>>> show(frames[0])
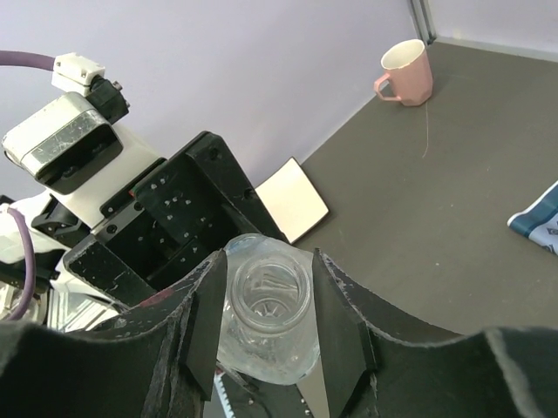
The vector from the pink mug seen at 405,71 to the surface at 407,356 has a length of 70.0 cm.
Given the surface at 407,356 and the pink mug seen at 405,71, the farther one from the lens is the pink mug seen at 405,71.
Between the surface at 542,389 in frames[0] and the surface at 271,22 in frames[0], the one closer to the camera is the surface at 542,389 in frames[0].
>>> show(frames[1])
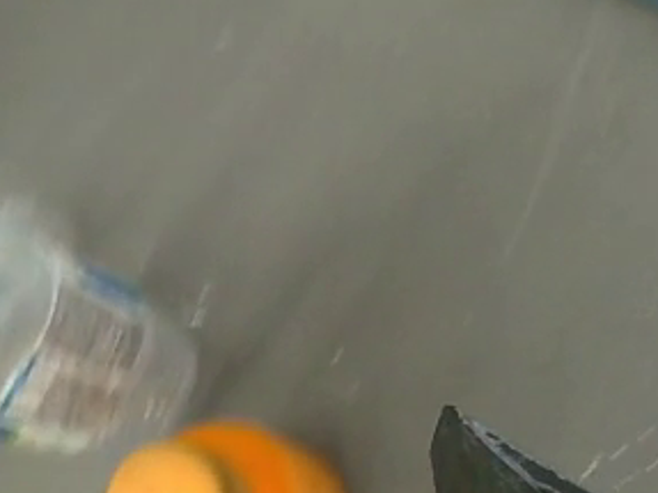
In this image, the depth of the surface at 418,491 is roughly 35.5 cm.
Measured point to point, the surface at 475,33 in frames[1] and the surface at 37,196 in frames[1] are 22.2 cm apart.
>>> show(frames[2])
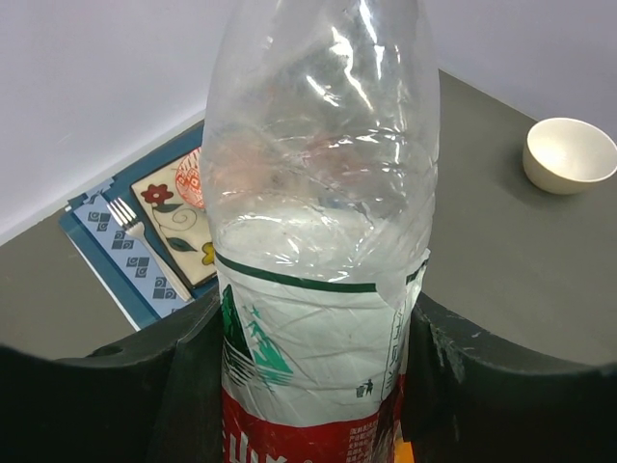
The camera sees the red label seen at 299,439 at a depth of 8.5 cm.
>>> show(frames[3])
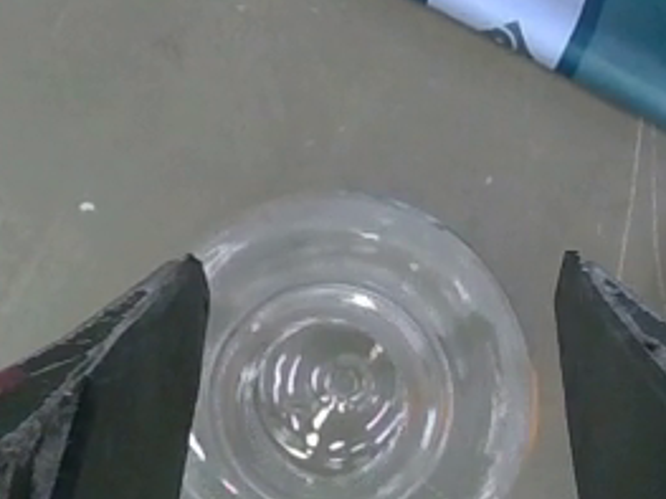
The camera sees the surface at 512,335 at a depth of 29.8 cm.
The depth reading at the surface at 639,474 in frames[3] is 10.3 cm.
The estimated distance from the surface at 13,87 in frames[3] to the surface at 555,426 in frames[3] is 19.6 cm.
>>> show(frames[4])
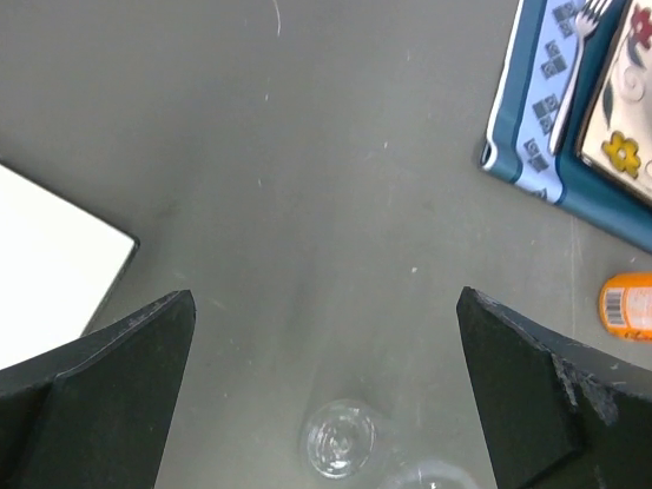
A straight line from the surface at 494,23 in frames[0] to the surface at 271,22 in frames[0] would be 45.2 cm long.
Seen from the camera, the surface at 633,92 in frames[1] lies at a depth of 38.9 cm.
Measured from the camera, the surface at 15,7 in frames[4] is 31.5 cm away.
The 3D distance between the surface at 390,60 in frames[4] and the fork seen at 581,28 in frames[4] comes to 21.6 cm.
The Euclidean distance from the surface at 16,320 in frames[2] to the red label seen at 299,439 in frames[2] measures 55.1 cm.
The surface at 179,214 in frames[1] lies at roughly 41.9 cm from the camera.
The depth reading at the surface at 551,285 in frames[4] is 42.0 cm.
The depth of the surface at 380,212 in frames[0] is 62.0 cm.
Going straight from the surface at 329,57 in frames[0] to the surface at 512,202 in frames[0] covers 49.0 cm.
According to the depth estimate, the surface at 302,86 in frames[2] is 7.7 cm from the camera.
